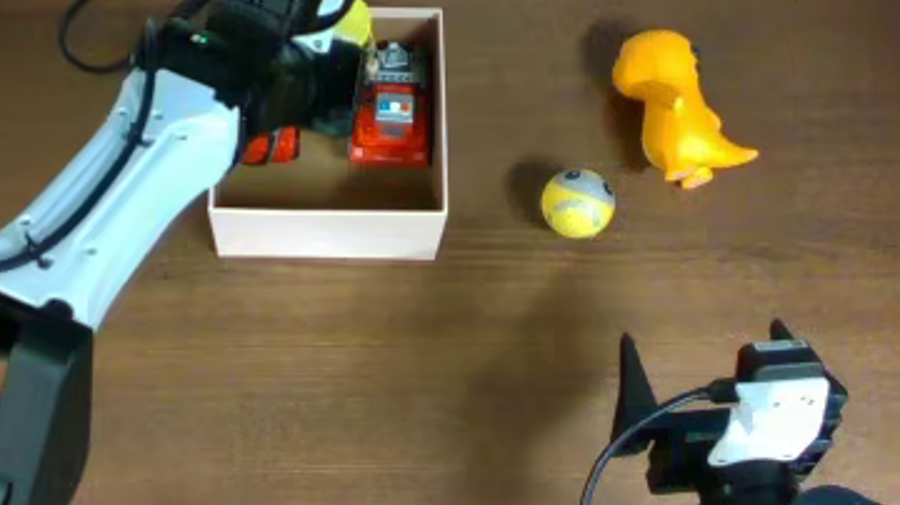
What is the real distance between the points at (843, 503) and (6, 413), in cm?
43.5
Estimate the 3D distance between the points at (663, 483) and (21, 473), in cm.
43.2
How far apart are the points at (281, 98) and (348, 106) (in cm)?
14.0
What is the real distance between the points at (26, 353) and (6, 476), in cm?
5.9
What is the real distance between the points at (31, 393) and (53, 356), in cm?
2.0
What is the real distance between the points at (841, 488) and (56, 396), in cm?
41.9
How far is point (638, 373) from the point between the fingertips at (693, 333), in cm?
6.8
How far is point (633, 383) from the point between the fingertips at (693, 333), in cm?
7.8
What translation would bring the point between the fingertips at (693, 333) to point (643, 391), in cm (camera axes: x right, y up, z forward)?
-5.1, -3.1, -5.5
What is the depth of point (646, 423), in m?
0.708
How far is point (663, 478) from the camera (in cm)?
72.7
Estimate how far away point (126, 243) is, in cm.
54.9
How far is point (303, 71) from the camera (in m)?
0.754
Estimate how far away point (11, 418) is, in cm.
48.4
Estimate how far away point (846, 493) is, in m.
0.608
